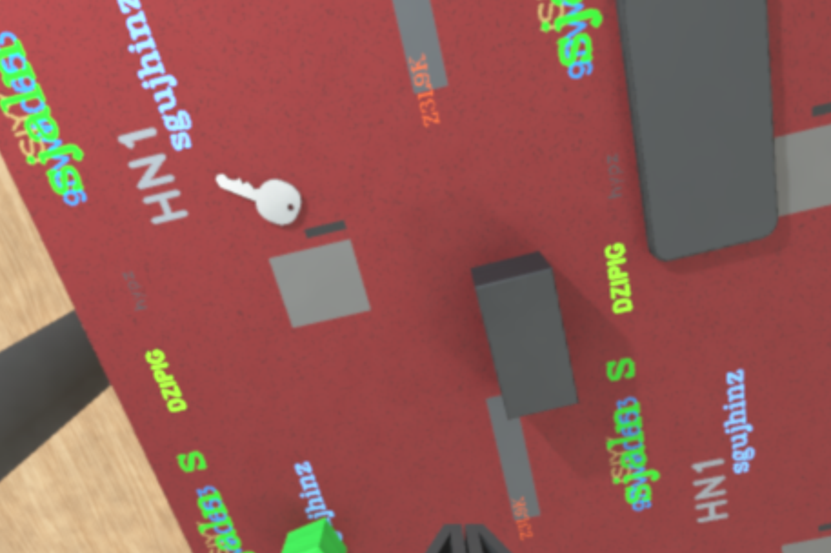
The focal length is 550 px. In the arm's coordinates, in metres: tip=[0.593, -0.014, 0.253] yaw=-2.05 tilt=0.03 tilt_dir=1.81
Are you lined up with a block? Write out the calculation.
Block: at (526, 333)
Going straight down, the gripper lands at: (442, 275)
Gap right in the image ≈ 0.045 m
Gap up in the image ≈ -0.021 m
Image right, in the arm's axes = (cos(yaw), sin(yaw)) = (cos(-2.05), sin(-2.05)) = (-0.461, -0.887)
Image up, in the arm's axes = (-sin(yaw), cos(yaw)) = (0.887, -0.461)
Move = gap right · image right + gap up · image up = 0.045 · (-0.461, -0.887) + (-0.021) · (0.887, -0.461) = (-0.039, -0.030) m
Target = tip + move = (0.593, -0.014) + (-0.039, -0.030) = (0.554, -0.044) m
Distance to move = √((-0.039)² + (-0.030)²) = 0.049 m
Lined up (within 0.02 m)? 0.049 ≥ 0.02, so no
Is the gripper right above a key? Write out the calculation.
Key: at (268, 197)
Going straight down, the gripper lands at: (442, 275)
Gap right in the image ≈ -0.097 m
Gap up in the image ≈ 0.045 m
Image right, in the arm's axes = (cos(yaw), sin(yaw)) = (cos(-2.05), sin(-2.05)) = (-0.461, -0.887)
Image up, in the arm's axes = (-sin(yaw), cos(yaw)) = (0.887, -0.461)
Move = gap right · image right + gap up · image up = -0.097 · (-0.461, -0.887) + 0.045 · (0.887, -0.461) = (0.085, 0.065) m
Target = tip + move = (0.593, -0.014) + (0.085, 0.065) = (0.678, 0.051) m
Distance to move = √(0.085² + 0.065²) = 0.107 m
Lined up (within 0.02 m)? 0.107 ≥ 0.02, so no
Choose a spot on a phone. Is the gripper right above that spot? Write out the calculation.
Phone: at (700, 102)
Going straight down, the gripper lands at: (442, 275)
Gap right in the image ≈ 0.133 m
Gap up in the image ≈ 0.096 m
Image right, in the arm's axes = (cos(yaw), sin(yaw)) = (cos(-2.05), sin(-2.05)) = (-0.461, -0.887)
Image up, in the arm's axes = (-sin(yaw), cos(yaw)) = (0.887, -0.461)
Move = gap right · image right + gap up · image up = 0.133 · (-0.461, -0.887) + 0.096 · (0.887, -0.461) = (0.024, -0.162) m
Target = tip + move = (0.593, -0.014) + (0.024, -0.162) = (0.617, -0.176) m
Distance to move = √(0.024² + (-0.162)²) = 0.164 m
Lined up (within 0.02 m)? 0.164 ≥ 0.02, so no
